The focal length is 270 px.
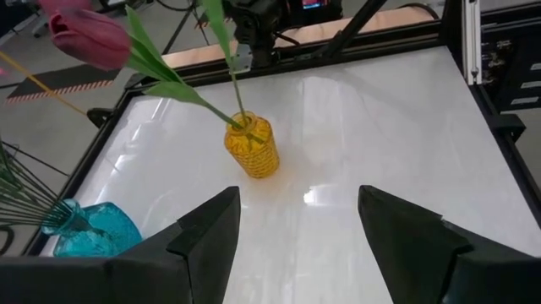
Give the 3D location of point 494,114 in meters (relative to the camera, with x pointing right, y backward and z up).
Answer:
(0.332, -0.405, 0.061)

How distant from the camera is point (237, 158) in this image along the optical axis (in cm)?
40.0

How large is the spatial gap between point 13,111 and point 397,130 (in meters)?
3.945

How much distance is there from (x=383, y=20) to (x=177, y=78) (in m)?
0.550

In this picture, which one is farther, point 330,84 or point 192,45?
point 192,45

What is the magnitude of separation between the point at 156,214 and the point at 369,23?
605 millimetres

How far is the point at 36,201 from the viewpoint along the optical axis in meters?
0.292

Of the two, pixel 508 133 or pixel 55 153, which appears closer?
pixel 508 133

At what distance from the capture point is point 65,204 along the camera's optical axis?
1.092 ft

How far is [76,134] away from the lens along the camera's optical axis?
2345 millimetres

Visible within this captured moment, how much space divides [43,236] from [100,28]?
0.481 meters

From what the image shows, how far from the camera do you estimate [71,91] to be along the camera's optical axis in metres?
2.894

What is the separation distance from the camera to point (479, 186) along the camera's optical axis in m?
0.344

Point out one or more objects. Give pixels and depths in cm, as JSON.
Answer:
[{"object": "yellow vase", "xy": [252, 148], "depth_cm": 38.5}]

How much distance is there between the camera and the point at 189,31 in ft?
9.812

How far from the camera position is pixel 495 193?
0.333m

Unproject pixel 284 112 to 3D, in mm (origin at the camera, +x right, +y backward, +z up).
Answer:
(23, -527, 81)
